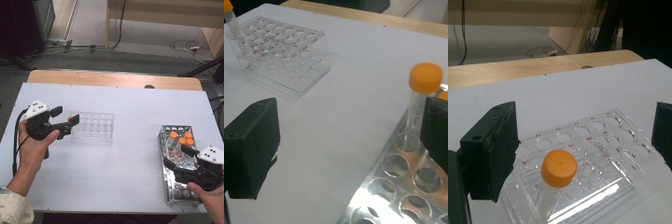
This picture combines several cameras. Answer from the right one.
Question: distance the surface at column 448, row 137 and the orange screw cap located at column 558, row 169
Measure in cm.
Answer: Around 20.3 cm, point to point.

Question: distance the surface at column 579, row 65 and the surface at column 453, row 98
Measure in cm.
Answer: Around 32.7 cm, point to point.

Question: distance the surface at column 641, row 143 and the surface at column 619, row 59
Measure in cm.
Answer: Around 45.3 cm, point to point.

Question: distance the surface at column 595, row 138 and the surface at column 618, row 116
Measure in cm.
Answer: Around 5.4 cm, point to point.

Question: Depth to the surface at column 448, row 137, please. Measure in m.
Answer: Its depth is about 0.263 m.

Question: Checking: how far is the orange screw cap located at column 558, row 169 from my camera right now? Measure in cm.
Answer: Estimated at 11.8 cm.

